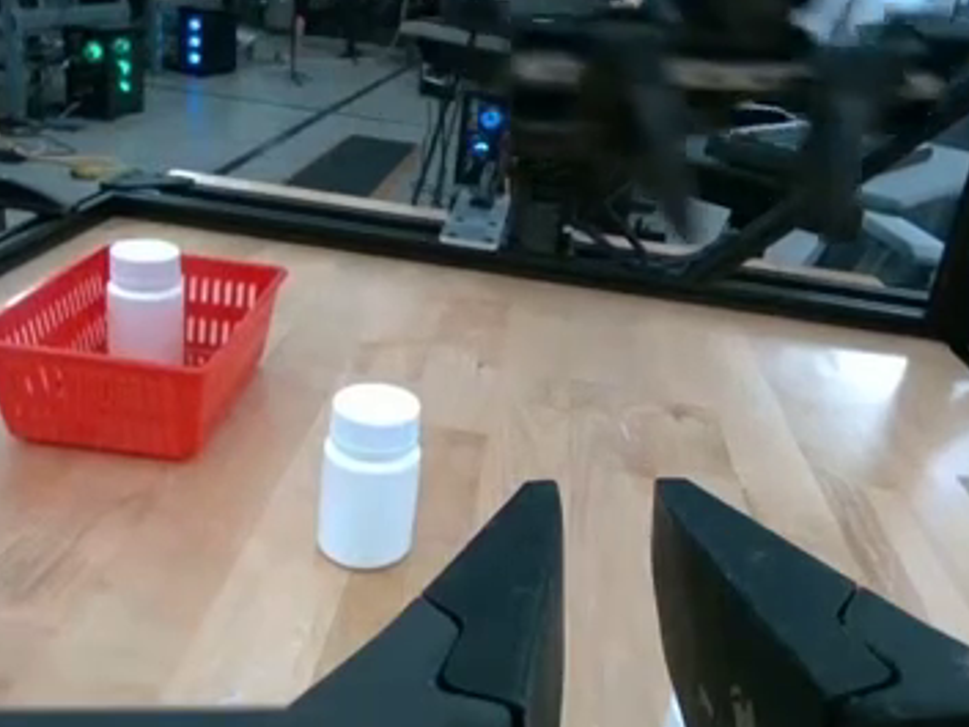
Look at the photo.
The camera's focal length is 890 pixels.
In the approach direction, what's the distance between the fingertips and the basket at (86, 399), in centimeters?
28.0 centimeters.

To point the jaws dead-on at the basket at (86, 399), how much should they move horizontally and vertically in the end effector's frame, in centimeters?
Left by 21.1 centimeters, down by 10.4 centimeters.

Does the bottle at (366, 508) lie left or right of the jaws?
Left.

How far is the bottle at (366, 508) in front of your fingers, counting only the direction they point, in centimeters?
22.1 centimeters.

